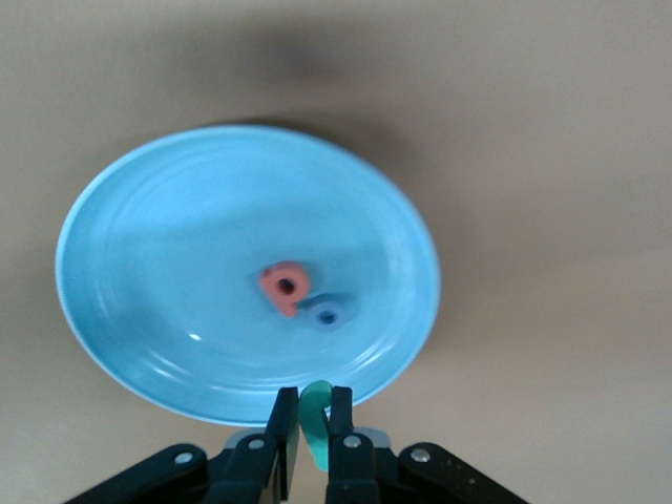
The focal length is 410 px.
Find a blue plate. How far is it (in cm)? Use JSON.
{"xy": [169, 240], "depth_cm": 22.0}
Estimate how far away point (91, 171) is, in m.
0.206
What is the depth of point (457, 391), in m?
0.316
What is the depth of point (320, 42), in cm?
18.3
